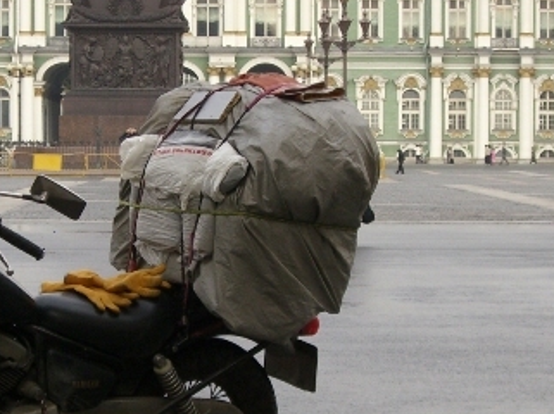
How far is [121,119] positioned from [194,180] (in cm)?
4381

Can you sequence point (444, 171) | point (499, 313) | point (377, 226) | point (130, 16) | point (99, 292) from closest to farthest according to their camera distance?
point (99, 292) < point (499, 313) < point (377, 226) < point (130, 16) < point (444, 171)

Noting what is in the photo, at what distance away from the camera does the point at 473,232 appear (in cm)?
2583

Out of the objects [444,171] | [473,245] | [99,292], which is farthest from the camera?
[444,171]

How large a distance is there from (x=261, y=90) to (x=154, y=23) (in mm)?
40775

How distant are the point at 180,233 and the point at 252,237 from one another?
1.13 ft

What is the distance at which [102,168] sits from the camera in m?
49.8

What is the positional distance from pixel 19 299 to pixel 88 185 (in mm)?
36415

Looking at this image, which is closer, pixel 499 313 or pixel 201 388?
pixel 201 388

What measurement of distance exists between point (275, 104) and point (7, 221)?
831 inches

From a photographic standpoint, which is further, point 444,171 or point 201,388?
point 444,171

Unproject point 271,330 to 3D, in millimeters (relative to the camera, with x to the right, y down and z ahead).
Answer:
(-18, 415, 6236)

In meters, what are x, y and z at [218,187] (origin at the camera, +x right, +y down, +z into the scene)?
(-0.19, -0.07, 6.16)

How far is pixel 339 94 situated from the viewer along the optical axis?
6.60 metres

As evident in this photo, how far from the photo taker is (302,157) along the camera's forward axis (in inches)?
244

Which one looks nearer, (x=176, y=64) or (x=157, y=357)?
(x=157, y=357)

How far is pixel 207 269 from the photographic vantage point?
20.4ft

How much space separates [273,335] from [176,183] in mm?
652

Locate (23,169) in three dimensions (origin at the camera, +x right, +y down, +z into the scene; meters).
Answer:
(-7.63, -1.12, 55.53)

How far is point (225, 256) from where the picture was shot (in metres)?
6.17

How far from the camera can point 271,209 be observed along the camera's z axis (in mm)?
6190

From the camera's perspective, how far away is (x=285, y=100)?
638cm

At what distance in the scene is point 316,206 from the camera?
6.23 metres
